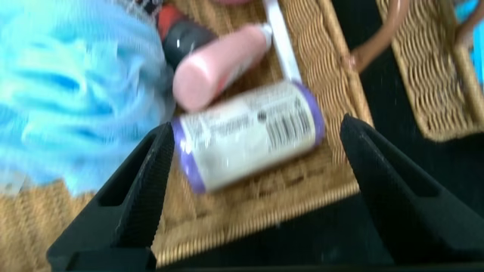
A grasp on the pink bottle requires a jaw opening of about 3.6 centimeters.
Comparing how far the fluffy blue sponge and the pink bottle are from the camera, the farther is the pink bottle.
